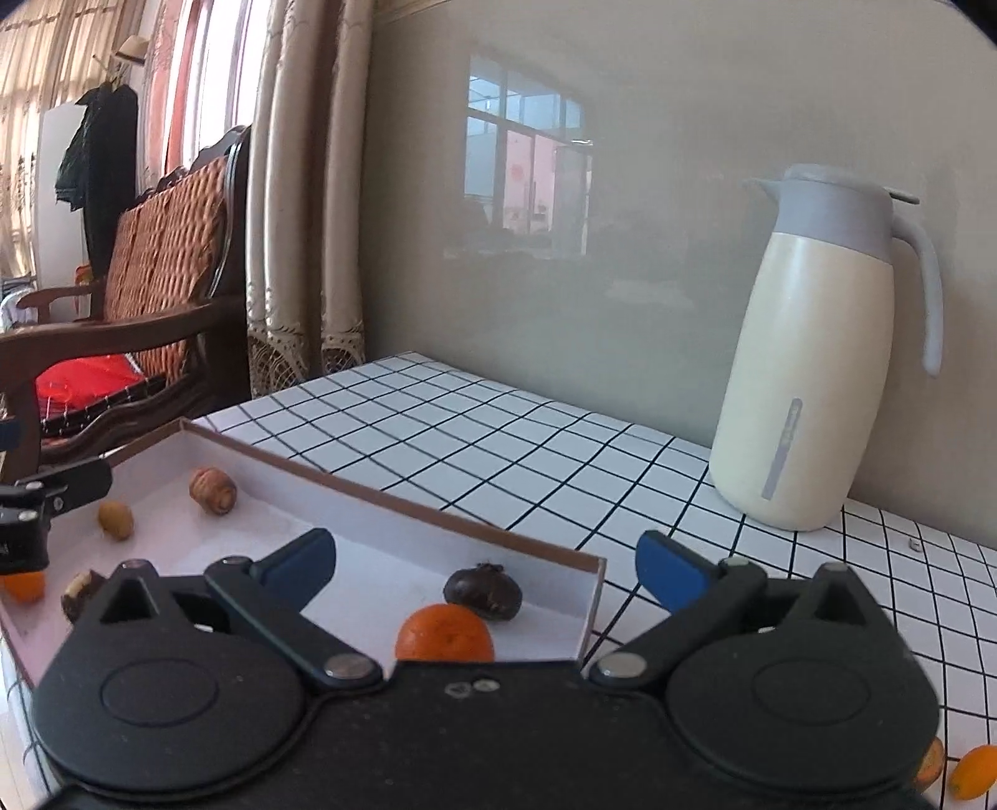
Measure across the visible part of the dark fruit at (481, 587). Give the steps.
Actual span ≈ 3.8 cm
Edges: (453, 574), (521, 605)
Apparent span = √((521 - 453)² + (605 - 574)²) = 75 px
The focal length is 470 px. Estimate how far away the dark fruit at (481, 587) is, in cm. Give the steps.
Distance = focal length · actual span / apparent span = 470 · 3.8 / 75 = 23.8 cm
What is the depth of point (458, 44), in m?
0.472
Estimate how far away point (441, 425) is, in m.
0.451
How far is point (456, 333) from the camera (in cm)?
61.8
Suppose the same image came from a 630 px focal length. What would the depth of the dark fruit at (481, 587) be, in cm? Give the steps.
Distance = focal length · actual span / apparent span = 630 · 3.8 / 75 = 31.9 cm
